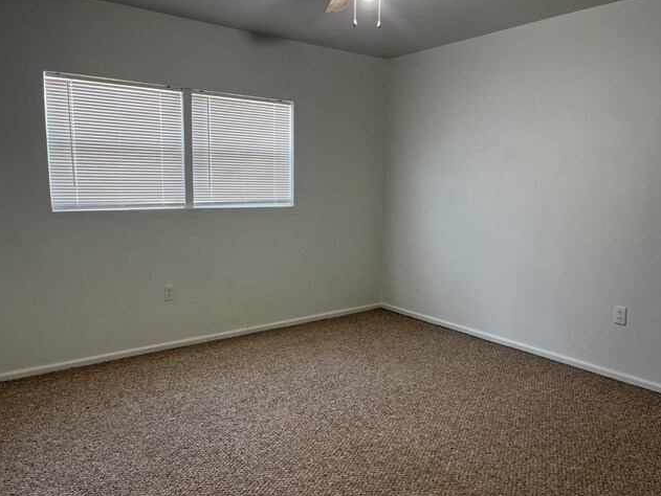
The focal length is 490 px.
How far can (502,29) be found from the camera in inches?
146

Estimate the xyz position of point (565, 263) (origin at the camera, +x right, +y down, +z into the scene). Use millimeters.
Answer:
(1666, 108, 3489)

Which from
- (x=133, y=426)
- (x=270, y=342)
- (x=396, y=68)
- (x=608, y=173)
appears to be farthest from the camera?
(x=396, y=68)

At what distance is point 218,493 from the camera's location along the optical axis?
2.04 meters

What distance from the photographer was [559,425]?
263 centimetres

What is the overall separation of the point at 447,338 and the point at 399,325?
0.49 metres

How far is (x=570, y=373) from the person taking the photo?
3352 mm

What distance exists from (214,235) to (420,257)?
189 cm

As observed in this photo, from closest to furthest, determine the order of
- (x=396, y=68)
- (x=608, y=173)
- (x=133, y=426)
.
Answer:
1. (x=133, y=426)
2. (x=608, y=173)
3. (x=396, y=68)

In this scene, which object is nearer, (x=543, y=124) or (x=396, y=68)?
(x=543, y=124)

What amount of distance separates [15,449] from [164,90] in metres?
2.43

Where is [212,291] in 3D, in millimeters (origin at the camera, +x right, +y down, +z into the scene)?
(-942, 346, 3922)

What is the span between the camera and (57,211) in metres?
3.22

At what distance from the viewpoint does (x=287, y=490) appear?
6.78 feet

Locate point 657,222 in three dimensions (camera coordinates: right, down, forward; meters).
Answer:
(2.01, -0.16, 3.02)

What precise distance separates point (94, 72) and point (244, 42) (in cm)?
114

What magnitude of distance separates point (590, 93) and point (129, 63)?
312cm

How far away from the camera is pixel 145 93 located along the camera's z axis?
137 inches

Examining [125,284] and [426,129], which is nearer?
[125,284]

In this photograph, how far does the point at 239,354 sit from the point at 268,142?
5.68 ft

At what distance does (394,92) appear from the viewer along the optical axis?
4.67 meters

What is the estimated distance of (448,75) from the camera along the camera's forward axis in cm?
416

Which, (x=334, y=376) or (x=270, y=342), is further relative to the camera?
(x=270, y=342)
